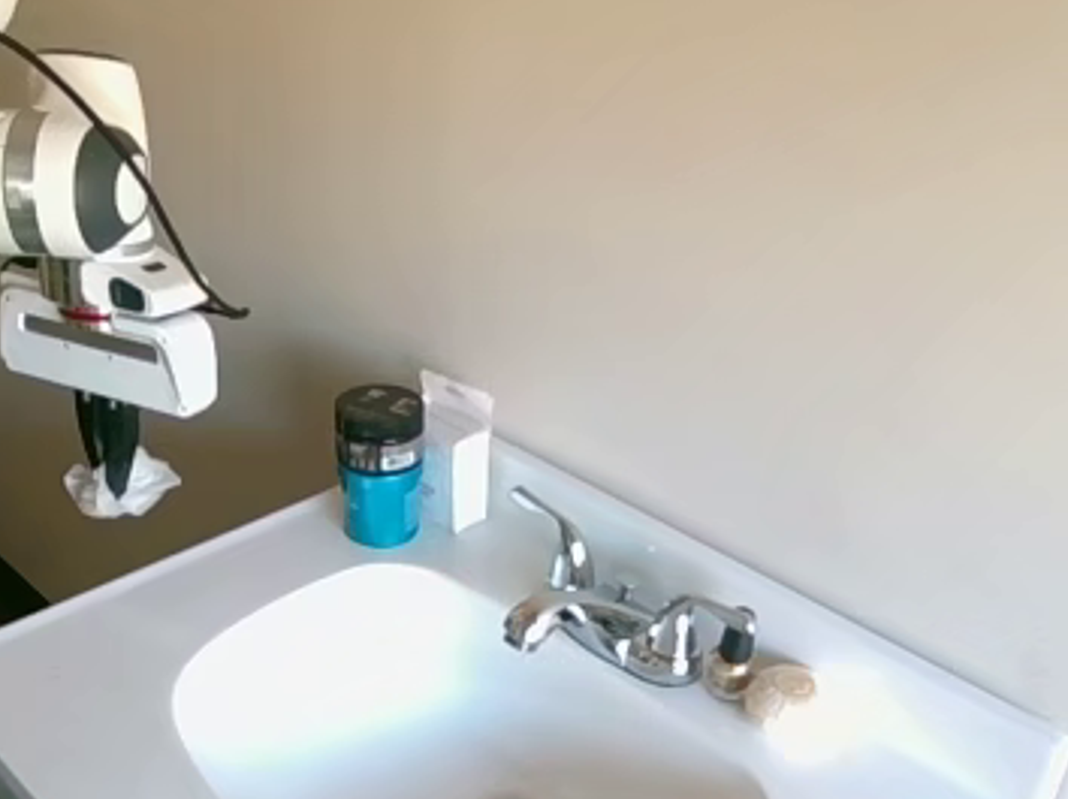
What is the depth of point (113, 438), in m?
0.96
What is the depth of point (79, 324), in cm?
90.4
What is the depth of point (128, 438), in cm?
97.1
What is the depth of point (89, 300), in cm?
87.8
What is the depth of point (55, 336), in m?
0.94
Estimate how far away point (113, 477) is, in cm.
97.9
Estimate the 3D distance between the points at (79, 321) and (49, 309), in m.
0.05
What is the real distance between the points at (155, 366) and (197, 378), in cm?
3.3
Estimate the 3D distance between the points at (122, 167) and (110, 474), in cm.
28.2
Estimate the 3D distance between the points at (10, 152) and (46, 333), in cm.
21.2
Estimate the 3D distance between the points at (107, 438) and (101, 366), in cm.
6.5
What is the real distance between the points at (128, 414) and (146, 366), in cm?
6.7
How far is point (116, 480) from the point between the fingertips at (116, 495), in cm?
2.4
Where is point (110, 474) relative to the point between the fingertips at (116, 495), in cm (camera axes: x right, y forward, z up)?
0.2, -2.3, 1.6
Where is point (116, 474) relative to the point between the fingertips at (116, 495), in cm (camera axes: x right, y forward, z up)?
0.7, -2.4, 1.6
